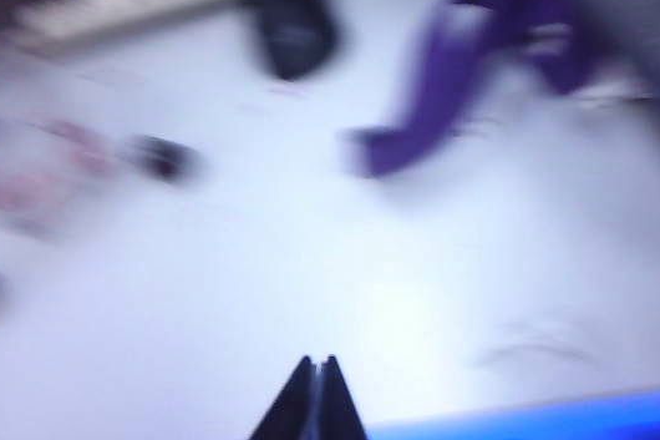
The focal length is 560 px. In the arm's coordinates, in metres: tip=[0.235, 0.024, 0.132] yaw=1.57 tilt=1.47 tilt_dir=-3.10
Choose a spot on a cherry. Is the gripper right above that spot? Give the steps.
Cherry: at (163, 158)
Spot straight below the gripper: below the image
Error right in the image ≈ -0.154 m
Error up in the image ≈ 0.206 m
Image right, in the arm's axes = (cos(yaw), sin(yaw)) = (cos(1.57), sin(1.57)) = (0.001, 1.000)
Image up, in the arm's axes = (-sin(yaw), cos(yaw)) = (-1.000, 0.001)
Move = error right × image right + error up × image up = -0.154 × (0.001, 1.000) + 0.206 × (-1.000, 0.001) = (-0.206, -0.154) m
Target = tip + move = (0.235, 0.024) + (-0.206, -0.154) = (0.029, -0.130) m
Distance to move = √((-0.206)² + (-0.154)²) = 0.257 m
Lined up (within 0.02 m)? 0.257 ≥ 0.02, so no
